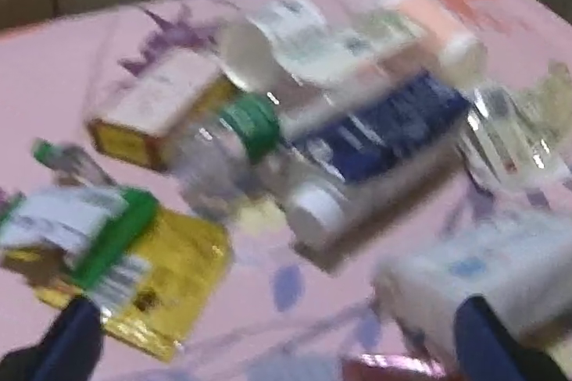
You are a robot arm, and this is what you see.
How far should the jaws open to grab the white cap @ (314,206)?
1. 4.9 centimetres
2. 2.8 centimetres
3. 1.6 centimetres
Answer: 2
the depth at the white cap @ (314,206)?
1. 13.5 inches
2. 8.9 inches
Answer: 2
